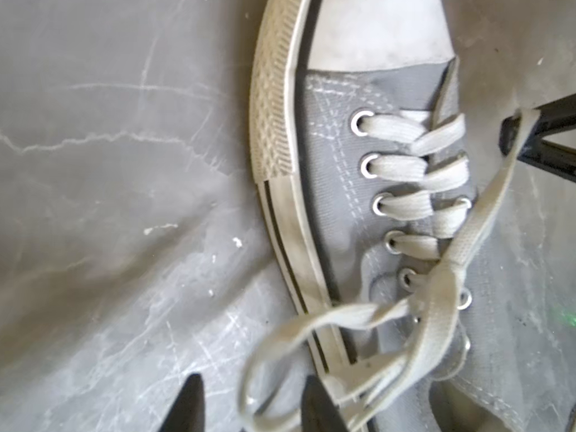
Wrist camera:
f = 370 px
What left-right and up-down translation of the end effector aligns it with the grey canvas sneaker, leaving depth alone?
Right by 4.9 cm; up by 1.3 cm.
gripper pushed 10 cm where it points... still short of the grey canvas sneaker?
No.
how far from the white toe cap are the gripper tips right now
11.5 cm.
